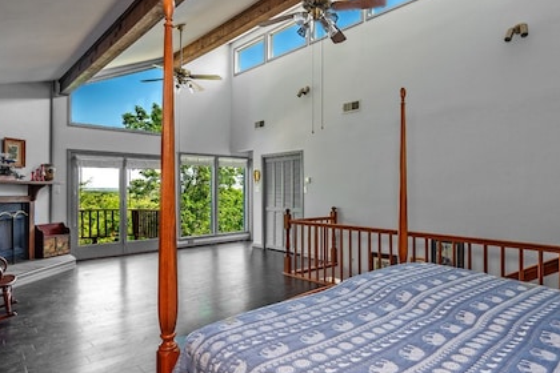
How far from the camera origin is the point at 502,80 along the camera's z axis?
4.27m

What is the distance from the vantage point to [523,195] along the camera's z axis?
4.02 metres

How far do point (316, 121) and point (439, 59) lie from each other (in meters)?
2.33

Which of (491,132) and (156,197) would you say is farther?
(156,197)

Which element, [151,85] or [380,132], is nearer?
[380,132]

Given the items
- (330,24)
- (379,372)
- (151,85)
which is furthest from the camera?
(151,85)

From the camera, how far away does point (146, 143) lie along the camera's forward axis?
7.69 m

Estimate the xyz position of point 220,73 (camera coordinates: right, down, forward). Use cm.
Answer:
(-134, -259, 891)

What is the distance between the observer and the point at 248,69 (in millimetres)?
8354

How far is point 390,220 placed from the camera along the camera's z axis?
537cm

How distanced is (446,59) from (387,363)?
470 cm

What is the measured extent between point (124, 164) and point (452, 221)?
6.02m

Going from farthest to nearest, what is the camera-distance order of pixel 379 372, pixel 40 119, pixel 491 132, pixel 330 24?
pixel 40 119 > pixel 491 132 > pixel 330 24 > pixel 379 372

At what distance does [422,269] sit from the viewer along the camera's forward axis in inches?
82.3

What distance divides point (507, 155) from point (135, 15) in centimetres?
430

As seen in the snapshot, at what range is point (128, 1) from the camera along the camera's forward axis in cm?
386

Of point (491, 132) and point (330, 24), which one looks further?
point (491, 132)

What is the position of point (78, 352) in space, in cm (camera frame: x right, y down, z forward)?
(-154, 128, 286)

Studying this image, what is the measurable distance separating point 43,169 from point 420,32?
6.19 meters

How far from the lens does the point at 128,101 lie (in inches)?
301

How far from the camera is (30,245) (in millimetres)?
6053

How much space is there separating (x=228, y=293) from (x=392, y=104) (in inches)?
138

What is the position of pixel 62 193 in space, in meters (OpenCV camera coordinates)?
(-3.79, 0.15, 6.77)
